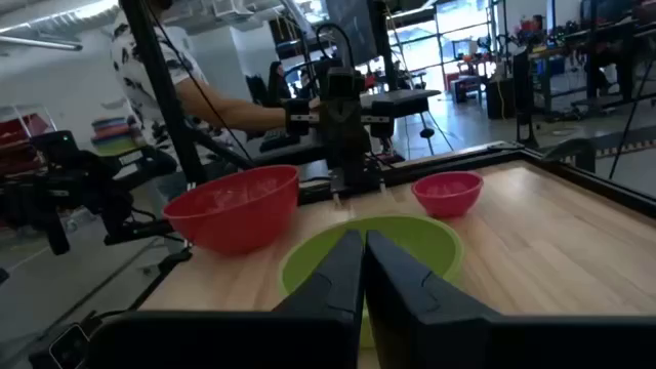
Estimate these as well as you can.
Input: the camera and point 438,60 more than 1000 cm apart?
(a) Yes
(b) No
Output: (b)
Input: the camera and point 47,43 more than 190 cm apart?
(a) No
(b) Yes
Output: (b)
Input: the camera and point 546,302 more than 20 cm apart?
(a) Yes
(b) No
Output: (a)
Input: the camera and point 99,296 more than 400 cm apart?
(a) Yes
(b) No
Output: (b)
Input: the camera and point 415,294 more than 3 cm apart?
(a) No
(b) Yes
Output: (b)
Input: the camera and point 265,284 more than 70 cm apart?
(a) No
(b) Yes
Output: (a)
